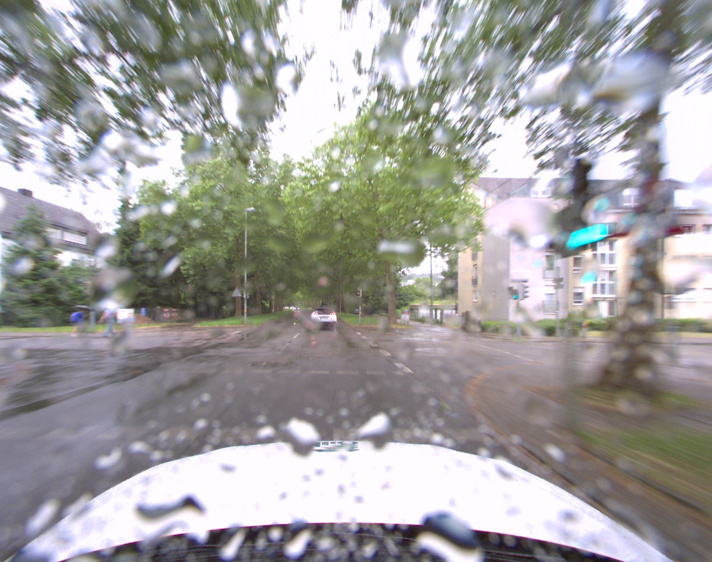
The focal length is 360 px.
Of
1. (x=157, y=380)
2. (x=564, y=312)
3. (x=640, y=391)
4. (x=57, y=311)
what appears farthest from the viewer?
(x=57, y=311)

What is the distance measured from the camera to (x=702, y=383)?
7941mm

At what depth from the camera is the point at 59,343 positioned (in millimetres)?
13893

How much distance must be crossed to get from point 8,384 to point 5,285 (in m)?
25.9

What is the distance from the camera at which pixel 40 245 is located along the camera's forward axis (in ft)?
84.4

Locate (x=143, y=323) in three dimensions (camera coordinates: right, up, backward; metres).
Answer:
(-19.93, -3.95, -31.57)

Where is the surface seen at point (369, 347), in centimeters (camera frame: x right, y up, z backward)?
(45, -257, -1366)

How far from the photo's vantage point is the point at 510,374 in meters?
8.82

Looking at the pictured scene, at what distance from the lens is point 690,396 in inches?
252

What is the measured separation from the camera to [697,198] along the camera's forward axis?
112ft

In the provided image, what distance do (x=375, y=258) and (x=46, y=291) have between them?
1088 inches

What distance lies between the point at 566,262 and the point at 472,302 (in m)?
36.3

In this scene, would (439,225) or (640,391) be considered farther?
(439,225)

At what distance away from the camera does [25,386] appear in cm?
634

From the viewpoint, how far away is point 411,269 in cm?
3432

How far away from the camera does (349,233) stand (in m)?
34.5

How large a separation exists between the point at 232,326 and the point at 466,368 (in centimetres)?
2100

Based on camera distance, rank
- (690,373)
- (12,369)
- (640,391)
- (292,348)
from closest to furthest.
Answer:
(640,391), (12,369), (690,373), (292,348)

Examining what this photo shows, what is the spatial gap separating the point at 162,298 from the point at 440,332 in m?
31.6

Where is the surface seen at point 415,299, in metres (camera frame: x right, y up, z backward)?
(11.48, -3.80, -72.25)

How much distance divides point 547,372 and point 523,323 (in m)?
15.8

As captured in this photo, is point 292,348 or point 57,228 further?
point 57,228

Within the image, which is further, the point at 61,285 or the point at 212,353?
the point at 61,285
